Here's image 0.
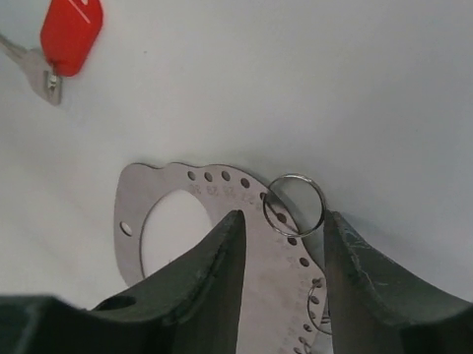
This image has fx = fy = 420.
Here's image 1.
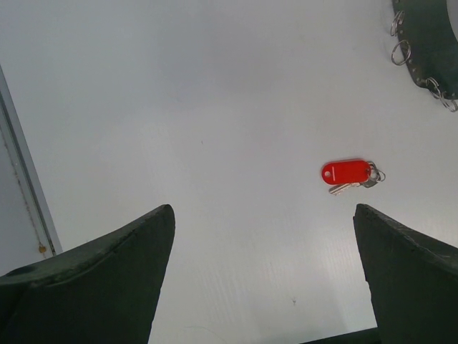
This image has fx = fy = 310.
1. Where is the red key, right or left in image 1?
Right
